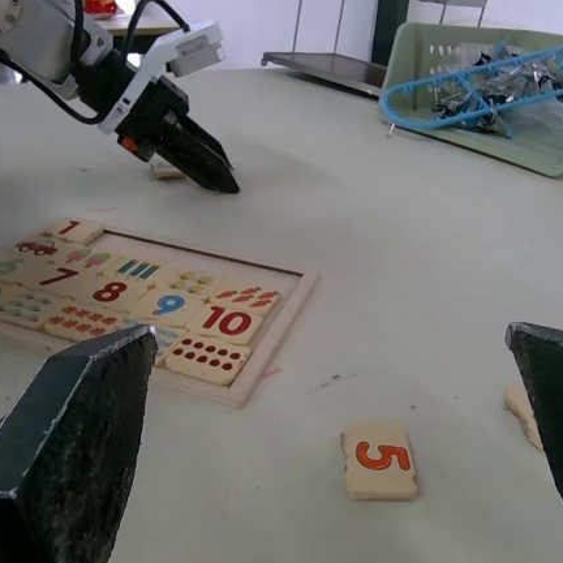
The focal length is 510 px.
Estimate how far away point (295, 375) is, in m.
0.249
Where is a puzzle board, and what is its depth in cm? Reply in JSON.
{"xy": [82, 279], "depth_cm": 30.2}
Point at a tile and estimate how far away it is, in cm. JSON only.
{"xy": [381, 473], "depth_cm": 19.6}
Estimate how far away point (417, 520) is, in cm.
18.6
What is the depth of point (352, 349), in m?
0.267
